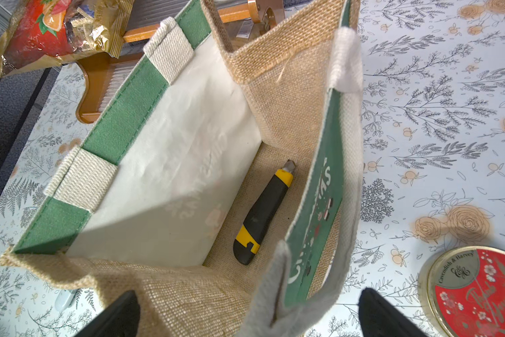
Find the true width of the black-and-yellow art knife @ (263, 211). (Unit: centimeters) The black-and-yellow art knife @ (263, 211): about 3.6 centimeters.
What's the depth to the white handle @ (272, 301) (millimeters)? The white handle @ (272, 301) sits about 91 millimeters away.
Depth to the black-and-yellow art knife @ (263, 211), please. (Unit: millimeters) Around 343 millimeters.
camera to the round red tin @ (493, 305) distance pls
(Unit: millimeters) Approximately 214 millimeters.
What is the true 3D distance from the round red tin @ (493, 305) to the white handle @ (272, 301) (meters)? Best guess: 0.267 meters.
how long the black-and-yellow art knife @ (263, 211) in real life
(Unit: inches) About 6.5 inches, I think.
